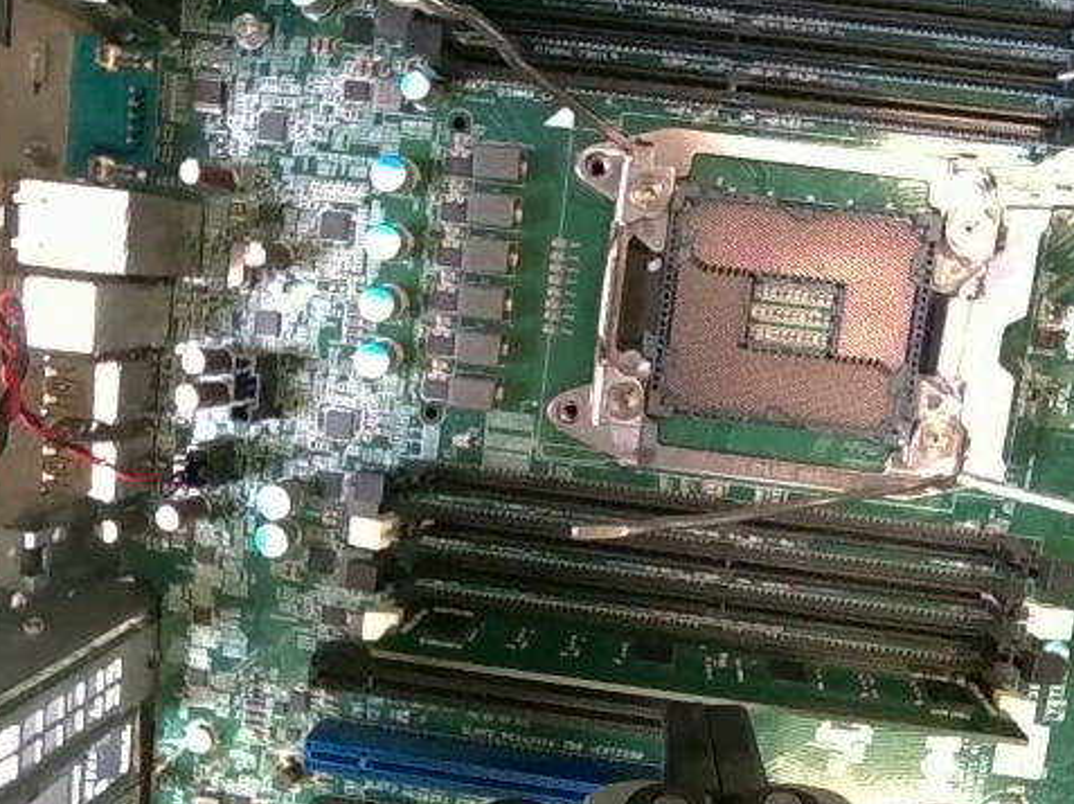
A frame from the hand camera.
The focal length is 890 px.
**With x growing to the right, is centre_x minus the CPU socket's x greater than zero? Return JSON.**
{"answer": "no"}

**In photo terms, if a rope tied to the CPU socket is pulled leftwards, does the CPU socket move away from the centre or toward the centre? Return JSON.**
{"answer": "toward the centre"}

